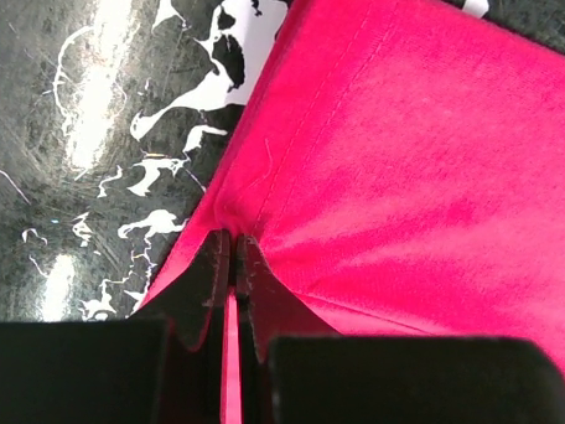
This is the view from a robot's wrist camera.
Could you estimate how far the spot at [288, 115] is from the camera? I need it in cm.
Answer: It's 13.3 cm away.
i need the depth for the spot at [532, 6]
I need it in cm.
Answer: Depth: 12.9 cm.
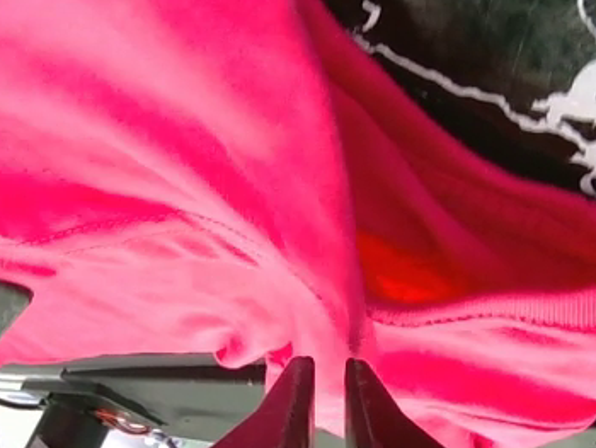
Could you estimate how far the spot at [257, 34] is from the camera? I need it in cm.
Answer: It's 11.9 cm away.
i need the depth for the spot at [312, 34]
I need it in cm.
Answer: Depth: 12.9 cm.
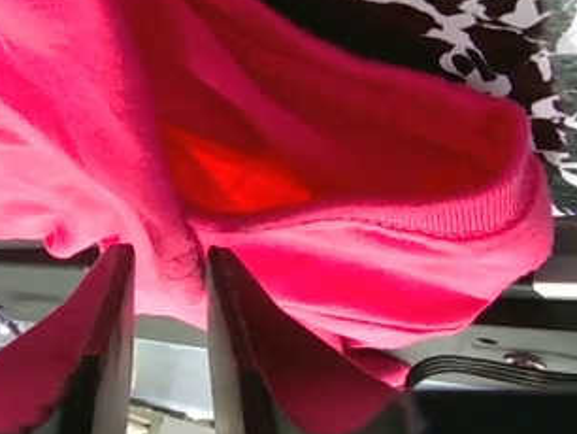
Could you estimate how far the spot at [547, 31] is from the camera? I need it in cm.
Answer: It's 12.2 cm away.
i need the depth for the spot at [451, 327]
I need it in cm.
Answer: Depth: 22.8 cm.
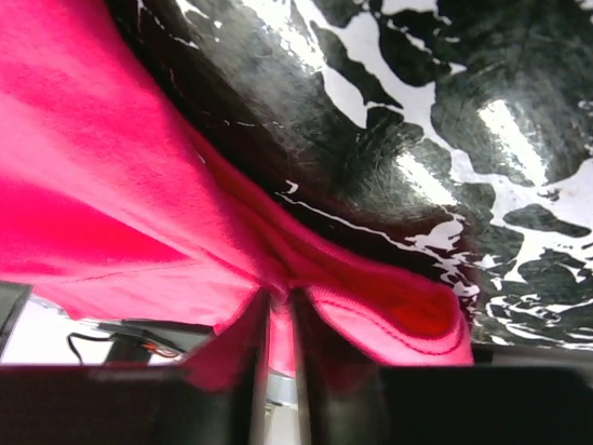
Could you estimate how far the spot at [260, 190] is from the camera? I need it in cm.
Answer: It's 11.9 cm away.
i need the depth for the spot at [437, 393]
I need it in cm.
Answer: Depth: 3.3 cm.
